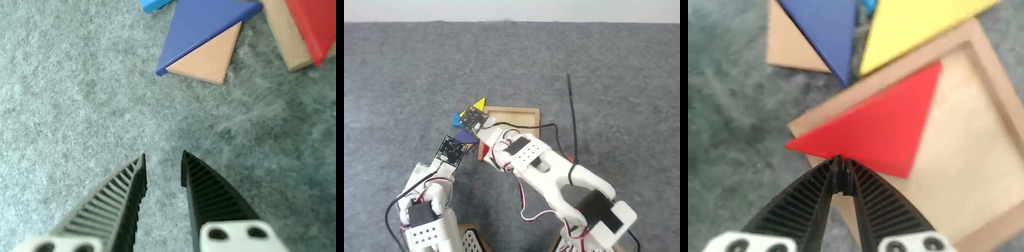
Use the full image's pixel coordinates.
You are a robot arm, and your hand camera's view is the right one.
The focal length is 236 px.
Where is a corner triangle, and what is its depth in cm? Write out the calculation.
Position in the image: (872, 131)
Opposite edges: (861, 101), (902, 177)
Apparent size = sqrt((902 - 861)^2 + (177 - 101)^2) = 86 px
Actual size ≈ 4.9 cm
Depth = focal length * actual size / apparent size = 236 * 4.9 / 86 = 13.4 cm
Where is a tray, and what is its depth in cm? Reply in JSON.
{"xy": [982, 55], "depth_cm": 13.6}
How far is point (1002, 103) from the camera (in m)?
0.138
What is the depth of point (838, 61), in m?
0.128
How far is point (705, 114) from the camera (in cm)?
12.9
